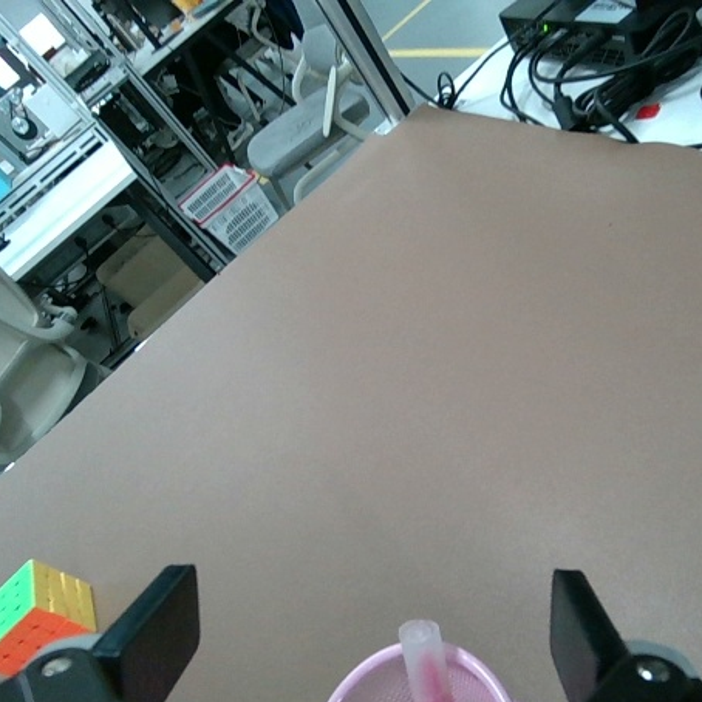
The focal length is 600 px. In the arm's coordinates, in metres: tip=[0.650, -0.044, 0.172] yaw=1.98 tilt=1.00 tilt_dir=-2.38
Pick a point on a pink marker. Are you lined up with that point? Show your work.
Pink marker: pixel (424, 650)
Where the gripper would land if lowered vertically: (490, 694)
Offset right in the image ≈ -0.017 m
Offset up in the image ≈ 0.014 m
Image right, in the arm's axes = (cos(yaw), sin(yaw)) = (cos(1.98), sin(1.98)) = (-0.398, 0.917)
Image up, in the arm's axes = (-sin(yaw), cos(yaw)) = (-0.917, -0.398)
Move = offset right × image right + offset up × image up = -0.017 × (-0.398, 0.917) + 0.014 × (-0.917, -0.398) = (-0.006, -0.021) m
Goal = tip + move = (0.650, -0.044) + (-0.006, -0.021) = (0.644, -0.065) m
Distance to move = √((-0.006)² + (-0.021)²) = 0.022 m
Lined up (within 0.02 m)? 0.022 ≥ 0.02, so no
